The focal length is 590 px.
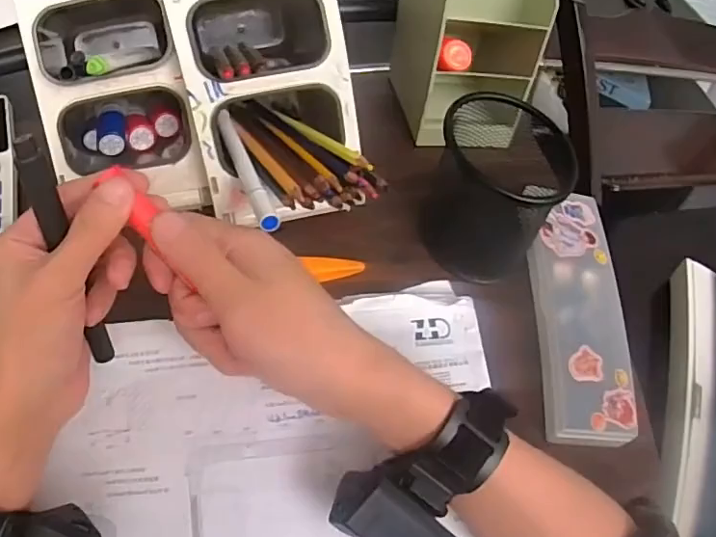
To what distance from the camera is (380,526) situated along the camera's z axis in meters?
0.264

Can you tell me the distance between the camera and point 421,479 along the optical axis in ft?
0.901

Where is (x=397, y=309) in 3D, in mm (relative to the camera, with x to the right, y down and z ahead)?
(25, 24, 371)

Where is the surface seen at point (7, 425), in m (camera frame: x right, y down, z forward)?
(-0.156, 0.070, 0.225)

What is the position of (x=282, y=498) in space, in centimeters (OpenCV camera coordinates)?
(-3.6, 12.2, 29.9)

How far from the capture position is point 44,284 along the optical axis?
23.5 centimetres

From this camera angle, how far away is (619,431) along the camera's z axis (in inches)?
13.51

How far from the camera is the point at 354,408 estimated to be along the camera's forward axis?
0.257m

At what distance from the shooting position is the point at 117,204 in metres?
0.249

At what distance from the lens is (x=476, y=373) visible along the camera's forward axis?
360 millimetres

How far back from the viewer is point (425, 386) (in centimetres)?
26.7

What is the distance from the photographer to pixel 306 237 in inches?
15.68
